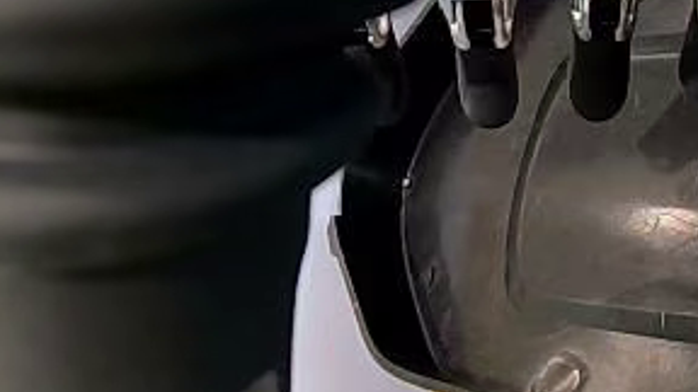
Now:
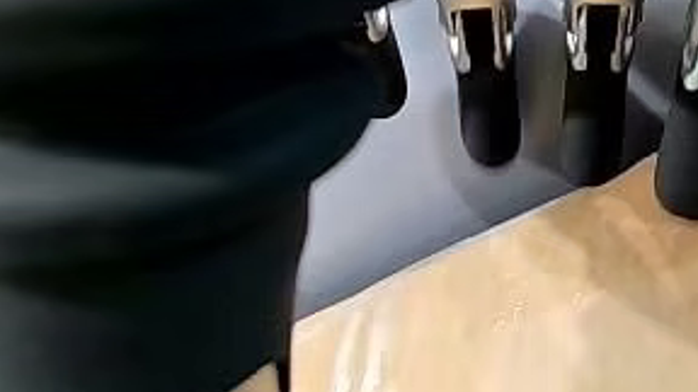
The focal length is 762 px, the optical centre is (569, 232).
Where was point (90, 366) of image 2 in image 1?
on the gripper
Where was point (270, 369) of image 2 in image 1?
on the gripper
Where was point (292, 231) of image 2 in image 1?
on the gripper
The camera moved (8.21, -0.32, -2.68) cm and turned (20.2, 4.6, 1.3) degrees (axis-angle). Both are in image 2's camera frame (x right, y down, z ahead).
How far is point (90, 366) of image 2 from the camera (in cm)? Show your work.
Match in image 1: it moves with the camera, so can't triangulate
Depth ≈ 6.0 cm
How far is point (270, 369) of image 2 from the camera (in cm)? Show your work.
Match in image 1: it moves with the camera, so can't triangulate
Depth ≈ 7.1 cm
